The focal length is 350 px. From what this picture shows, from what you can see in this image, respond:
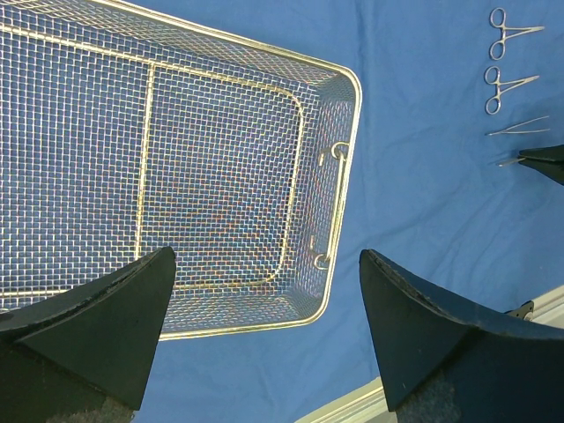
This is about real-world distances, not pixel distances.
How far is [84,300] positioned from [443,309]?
0.290 feet

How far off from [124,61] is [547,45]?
59.5cm

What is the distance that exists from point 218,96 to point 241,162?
66 millimetres

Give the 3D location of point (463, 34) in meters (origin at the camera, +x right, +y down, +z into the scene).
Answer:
(0.238, -0.234, 0.443)

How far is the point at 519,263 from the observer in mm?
608

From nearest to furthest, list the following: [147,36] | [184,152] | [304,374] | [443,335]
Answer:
[443,335]
[147,36]
[184,152]
[304,374]

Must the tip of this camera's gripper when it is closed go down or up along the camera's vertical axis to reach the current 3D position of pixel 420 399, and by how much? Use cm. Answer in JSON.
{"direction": "down", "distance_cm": 2.9}

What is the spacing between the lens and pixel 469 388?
64mm

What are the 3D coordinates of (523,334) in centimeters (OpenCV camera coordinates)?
(4.3, 2.1, 6.1)

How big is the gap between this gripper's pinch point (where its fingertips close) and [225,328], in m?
0.187

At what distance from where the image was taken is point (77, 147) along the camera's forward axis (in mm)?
288

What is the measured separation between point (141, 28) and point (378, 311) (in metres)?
0.268

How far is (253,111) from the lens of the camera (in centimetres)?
34.5

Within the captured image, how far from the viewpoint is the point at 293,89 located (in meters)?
0.356

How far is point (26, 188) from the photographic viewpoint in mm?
279

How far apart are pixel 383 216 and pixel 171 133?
27.8cm

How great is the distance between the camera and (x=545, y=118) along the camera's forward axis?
0.553 meters

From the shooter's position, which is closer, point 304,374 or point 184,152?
point 184,152

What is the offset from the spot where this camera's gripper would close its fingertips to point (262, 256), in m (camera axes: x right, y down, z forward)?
(-0.015, 0.029, 0.234)

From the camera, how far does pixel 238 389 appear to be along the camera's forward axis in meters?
0.409

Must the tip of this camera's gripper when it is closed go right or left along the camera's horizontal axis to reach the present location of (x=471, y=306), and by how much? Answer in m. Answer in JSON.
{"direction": "right", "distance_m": 0.053}

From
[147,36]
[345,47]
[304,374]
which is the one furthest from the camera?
[304,374]

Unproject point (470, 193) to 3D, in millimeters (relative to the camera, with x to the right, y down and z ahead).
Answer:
(282, -33, 510)

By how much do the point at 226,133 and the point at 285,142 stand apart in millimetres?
64

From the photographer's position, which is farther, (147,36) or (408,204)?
(408,204)

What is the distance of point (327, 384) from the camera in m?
0.471

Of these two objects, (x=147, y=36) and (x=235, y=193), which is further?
(x=235, y=193)
